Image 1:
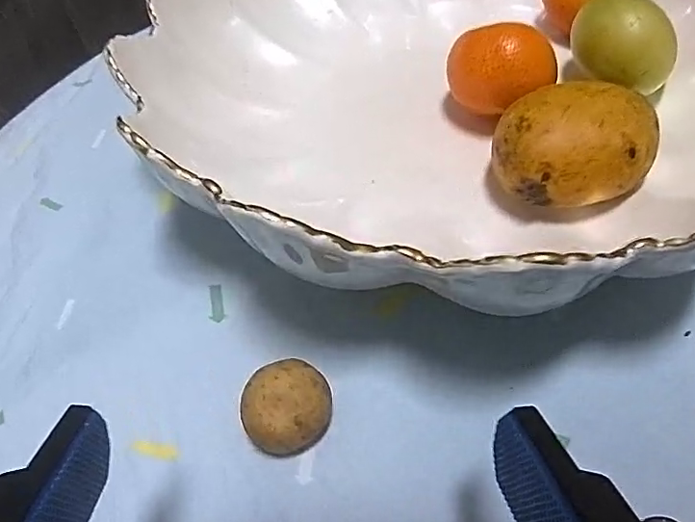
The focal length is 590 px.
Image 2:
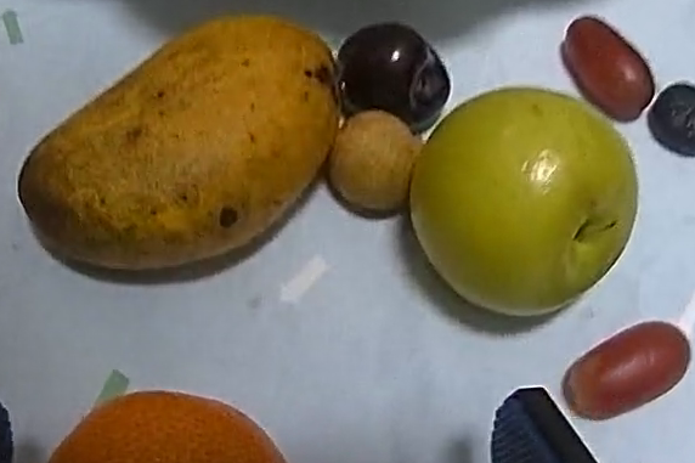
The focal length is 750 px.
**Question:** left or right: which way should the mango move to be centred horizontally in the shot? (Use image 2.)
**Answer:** Right

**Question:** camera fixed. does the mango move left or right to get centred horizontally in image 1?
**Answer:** Left

